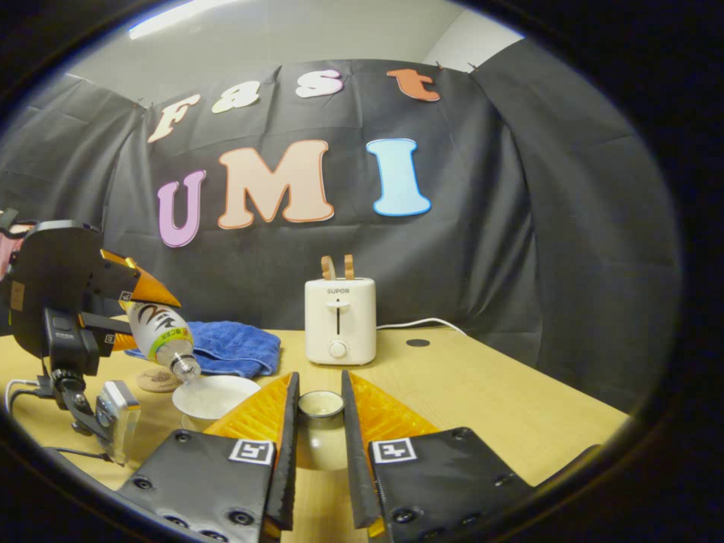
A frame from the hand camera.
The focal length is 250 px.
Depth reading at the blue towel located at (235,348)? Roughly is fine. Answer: ~0.38 meters.
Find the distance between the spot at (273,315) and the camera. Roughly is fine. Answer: ~0.76 meters.
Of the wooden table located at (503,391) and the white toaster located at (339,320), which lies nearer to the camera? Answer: The wooden table.
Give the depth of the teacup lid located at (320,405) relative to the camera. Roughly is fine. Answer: ~0.11 meters.
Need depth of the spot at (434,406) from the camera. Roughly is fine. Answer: ~0.25 meters.
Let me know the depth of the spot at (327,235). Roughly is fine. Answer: ~0.75 meters.
